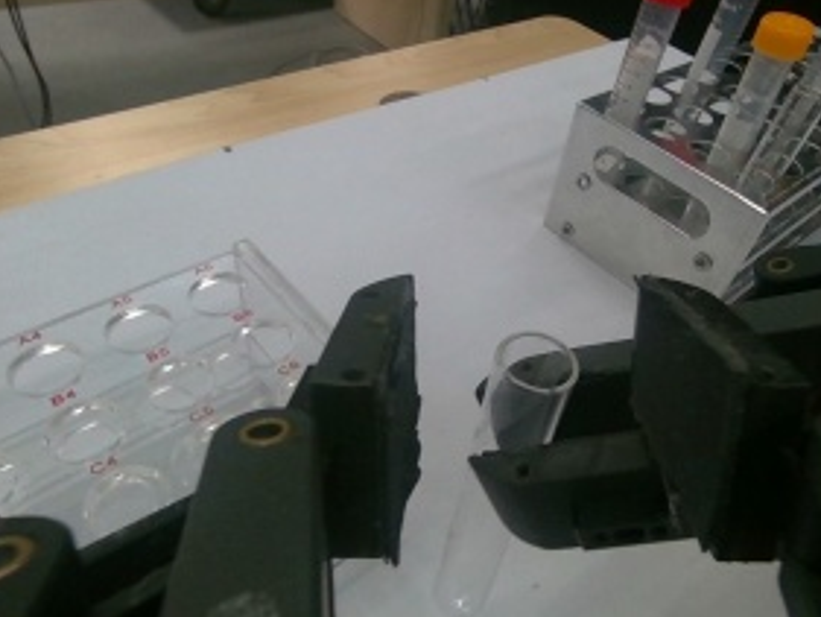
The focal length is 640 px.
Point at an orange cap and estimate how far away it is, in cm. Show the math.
Position in the image: (787, 33)
Endpoints: (757, 27), (807, 44)
Apparent span = √((807 - 757)² + (44 - 27)²) = 53 px
Actual span ≈ 2.0 cm
Distance = focal length · actual span / apparent span = 640 · 2.0 / 53 = 24.2 cm
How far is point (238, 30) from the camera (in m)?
2.063
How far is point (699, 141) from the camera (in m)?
0.285
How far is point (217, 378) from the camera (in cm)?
16.7
